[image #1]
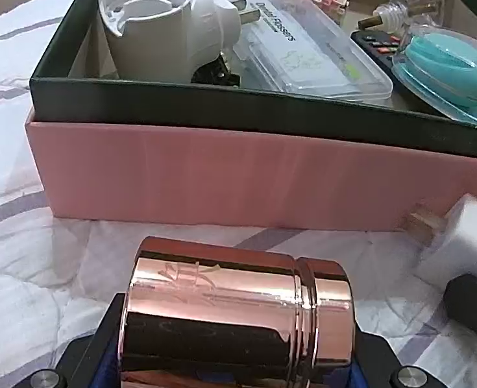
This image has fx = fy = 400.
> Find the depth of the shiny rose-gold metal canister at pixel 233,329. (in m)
0.081 m
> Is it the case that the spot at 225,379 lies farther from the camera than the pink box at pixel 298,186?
No
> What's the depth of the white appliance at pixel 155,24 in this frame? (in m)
0.131 m
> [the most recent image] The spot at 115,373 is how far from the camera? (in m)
0.084 m
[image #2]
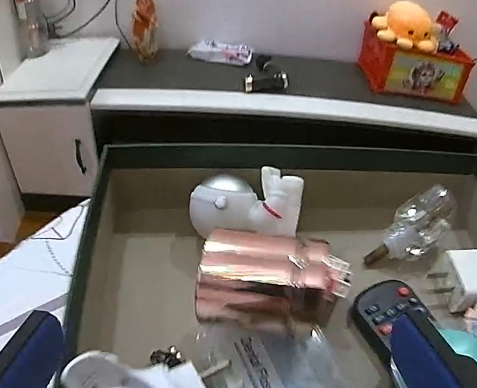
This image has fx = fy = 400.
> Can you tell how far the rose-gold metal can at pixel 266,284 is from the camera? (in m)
0.150 m
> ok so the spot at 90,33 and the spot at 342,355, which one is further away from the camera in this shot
The spot at 90,33
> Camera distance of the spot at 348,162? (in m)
0.265 m
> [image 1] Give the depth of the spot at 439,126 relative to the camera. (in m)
0.117 m
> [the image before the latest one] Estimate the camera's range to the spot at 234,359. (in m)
0.080 m
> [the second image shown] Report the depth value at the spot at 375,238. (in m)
0.278 m
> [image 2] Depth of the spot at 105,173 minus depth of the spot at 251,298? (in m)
0.085 m
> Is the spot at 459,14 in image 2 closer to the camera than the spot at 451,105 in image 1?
No
